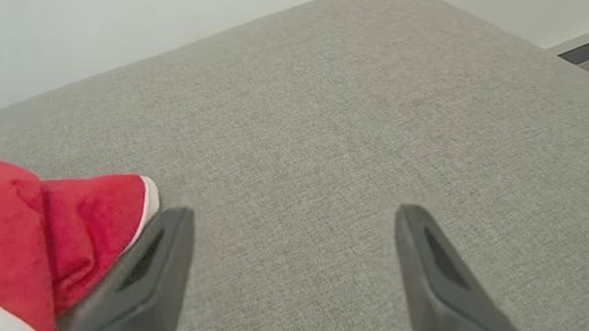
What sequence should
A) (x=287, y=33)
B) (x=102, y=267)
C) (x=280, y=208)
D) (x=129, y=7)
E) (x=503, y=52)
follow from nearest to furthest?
1. (x=102, y=267)
2. (x=280, y=208)
3. (x=503, y=52)
4. (x=287, y=33)
5. (x=129, y=7)

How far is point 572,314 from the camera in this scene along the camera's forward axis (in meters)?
0.213

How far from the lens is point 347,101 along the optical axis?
13.33 inches

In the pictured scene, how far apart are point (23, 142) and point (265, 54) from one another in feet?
0.628

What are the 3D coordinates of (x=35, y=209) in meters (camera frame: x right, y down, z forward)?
(-0.118, 0.020, 0.232)

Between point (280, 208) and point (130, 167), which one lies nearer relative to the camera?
point (280, 208)

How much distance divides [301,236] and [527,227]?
0.112 metres

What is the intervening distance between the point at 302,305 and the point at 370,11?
0.310 meters

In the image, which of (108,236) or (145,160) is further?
(145,160)

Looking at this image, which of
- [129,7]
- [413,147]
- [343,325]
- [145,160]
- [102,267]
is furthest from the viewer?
[129,7]

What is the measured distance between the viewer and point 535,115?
310 mm

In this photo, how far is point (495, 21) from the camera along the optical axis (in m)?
0.768

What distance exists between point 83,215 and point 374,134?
168 millimetres

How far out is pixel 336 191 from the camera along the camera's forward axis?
0.904 feet

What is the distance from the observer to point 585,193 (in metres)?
0.258

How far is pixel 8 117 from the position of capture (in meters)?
0.408

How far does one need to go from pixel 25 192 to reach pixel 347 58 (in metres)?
0.241

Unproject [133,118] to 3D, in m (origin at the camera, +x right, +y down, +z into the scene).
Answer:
(-0.115, -0.033, 0.362)

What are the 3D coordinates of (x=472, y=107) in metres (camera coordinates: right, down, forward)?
(0.114, -0.037, 0.321)

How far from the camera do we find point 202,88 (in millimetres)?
381

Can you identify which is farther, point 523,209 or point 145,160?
point 145,160

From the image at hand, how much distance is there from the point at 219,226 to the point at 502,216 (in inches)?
5.71

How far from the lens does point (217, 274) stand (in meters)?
0.246
